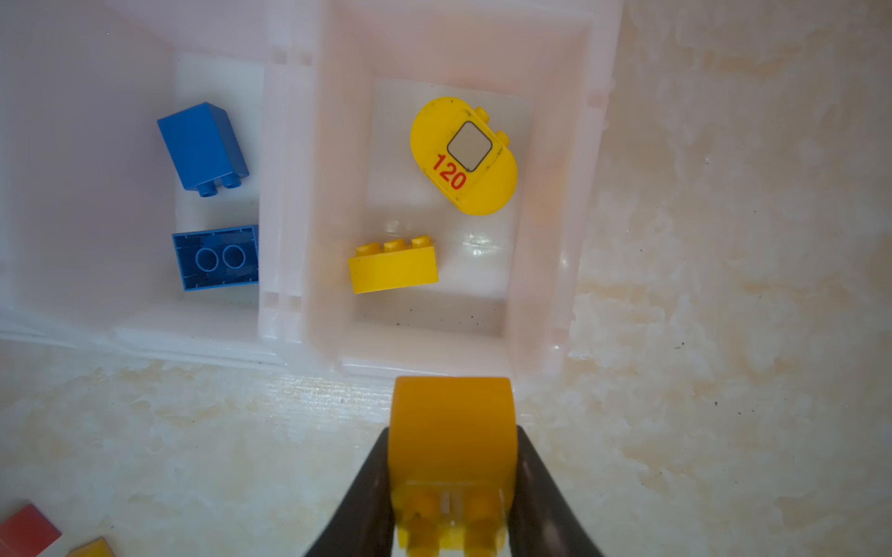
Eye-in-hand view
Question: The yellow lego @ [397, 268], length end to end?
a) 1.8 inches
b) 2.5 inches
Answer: a

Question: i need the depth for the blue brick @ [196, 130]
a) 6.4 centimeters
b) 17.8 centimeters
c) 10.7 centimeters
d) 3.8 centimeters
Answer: b

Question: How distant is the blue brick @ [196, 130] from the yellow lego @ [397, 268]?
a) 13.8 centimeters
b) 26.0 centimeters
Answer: a

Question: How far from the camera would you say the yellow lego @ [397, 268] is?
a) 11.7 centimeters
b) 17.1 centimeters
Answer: b

